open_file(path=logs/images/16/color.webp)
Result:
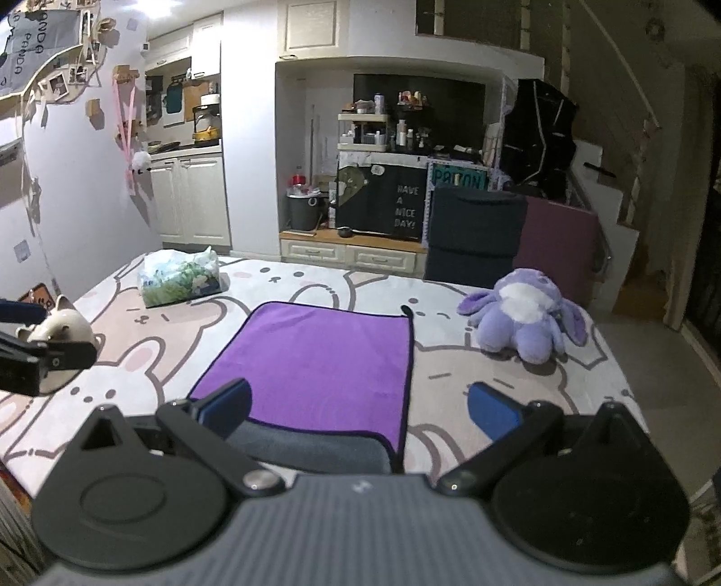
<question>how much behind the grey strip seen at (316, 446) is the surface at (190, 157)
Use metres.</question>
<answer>1.83 meters.</answer>
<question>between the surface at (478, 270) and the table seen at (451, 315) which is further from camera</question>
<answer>It's the surface at (478, 270).</answer>
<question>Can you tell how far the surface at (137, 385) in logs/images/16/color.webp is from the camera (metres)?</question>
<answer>The surface at (137, 385) in logs/images/16/color.webp sits about 0.42 meters away.</answer>
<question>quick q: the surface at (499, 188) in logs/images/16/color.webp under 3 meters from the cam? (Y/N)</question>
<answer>Y</answer>
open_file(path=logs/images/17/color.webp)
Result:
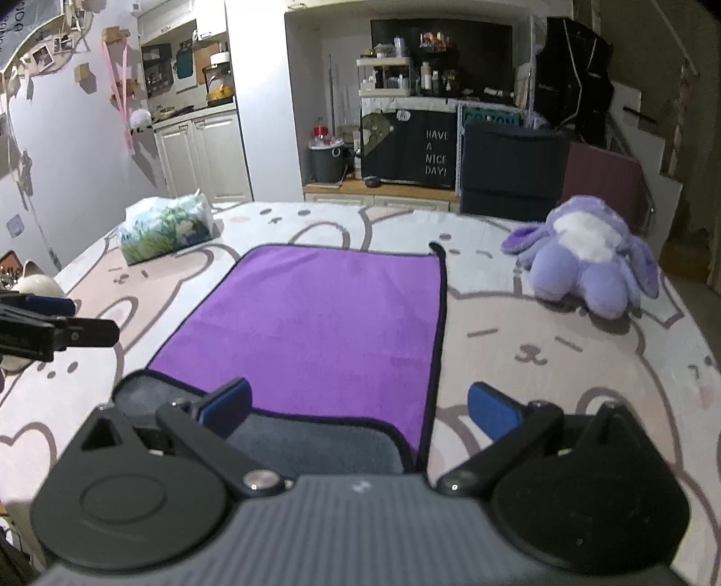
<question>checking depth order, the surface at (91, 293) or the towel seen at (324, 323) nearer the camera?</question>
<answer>Pretty sure it's the towel seen at (324, 323).</answer>
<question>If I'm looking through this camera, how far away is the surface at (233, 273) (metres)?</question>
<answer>I'd estimate 0.44 meters.</answer>
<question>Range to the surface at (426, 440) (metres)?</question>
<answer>About 0.25 meters.</answer>
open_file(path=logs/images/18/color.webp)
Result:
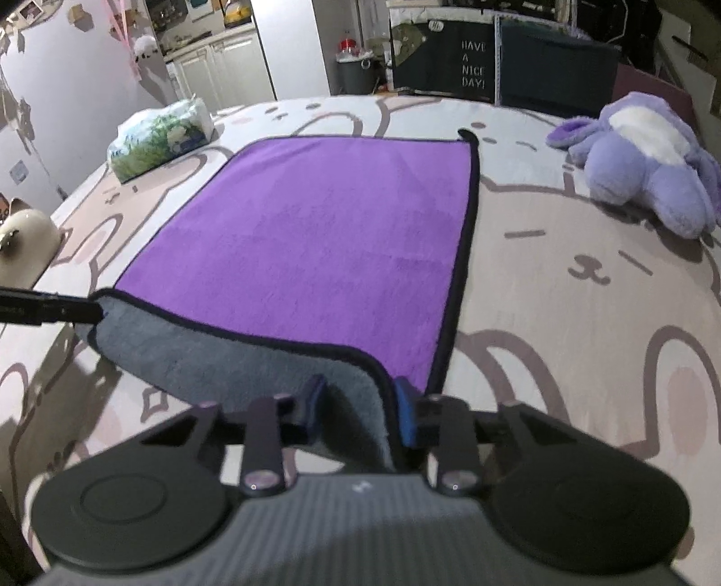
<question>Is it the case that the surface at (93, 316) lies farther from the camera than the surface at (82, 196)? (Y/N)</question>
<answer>N</answer>
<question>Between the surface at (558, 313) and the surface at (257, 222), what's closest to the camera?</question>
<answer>Pretty sure it's the surface at (558, 313).</answer>
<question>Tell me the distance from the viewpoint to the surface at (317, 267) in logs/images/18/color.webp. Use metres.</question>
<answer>The camera is 0.23 meters from the surface at (317, 267) in logs/images/18/color.webp.</answer>
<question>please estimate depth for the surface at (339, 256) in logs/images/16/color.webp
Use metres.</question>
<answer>It's roughly 2.35 meters from the lens.</answer>
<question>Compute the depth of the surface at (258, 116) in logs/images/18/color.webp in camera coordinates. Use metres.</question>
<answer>I'd say 0.48 meters.</answer>
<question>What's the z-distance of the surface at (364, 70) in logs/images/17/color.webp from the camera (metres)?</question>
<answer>The surface at (364, 70) in logs/images/17/color.webp sits about 1.75 meters away.</answer>
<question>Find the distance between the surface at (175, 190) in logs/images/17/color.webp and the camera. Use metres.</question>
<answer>2.52 meters or so.</answer>
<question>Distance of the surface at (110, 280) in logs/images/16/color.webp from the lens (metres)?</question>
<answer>The surface at (110, 280) in logs/images/16/color.webp sits about 0.70 meters away.</answer>
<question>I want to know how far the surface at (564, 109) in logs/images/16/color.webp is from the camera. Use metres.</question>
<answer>Around 1.45 meters.</answer>
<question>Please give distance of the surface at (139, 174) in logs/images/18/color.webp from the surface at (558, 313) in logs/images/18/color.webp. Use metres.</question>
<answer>~0.59 meters</answer>
